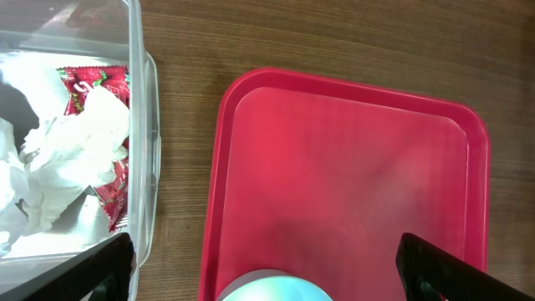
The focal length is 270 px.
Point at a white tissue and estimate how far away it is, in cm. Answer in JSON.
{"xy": [73, 149], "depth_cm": 19.2}
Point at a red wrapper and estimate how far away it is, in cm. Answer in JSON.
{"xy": [110, 78], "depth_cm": 20.5}
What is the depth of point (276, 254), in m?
0.253
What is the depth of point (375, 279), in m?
0.275
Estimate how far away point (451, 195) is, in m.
0.303
